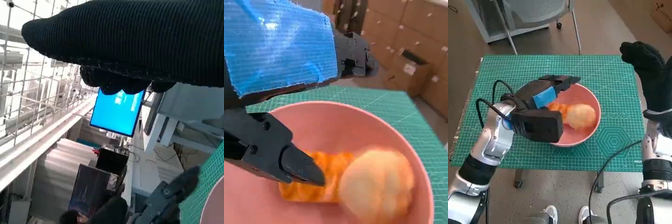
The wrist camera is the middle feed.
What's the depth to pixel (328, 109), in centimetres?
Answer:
25.3 cm.
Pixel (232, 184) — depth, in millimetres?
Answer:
157 mm.
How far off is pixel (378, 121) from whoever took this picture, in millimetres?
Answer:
240 mm.
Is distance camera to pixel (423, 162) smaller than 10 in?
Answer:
No.
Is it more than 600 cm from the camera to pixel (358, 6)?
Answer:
No.
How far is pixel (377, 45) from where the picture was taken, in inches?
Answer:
88.8 in.
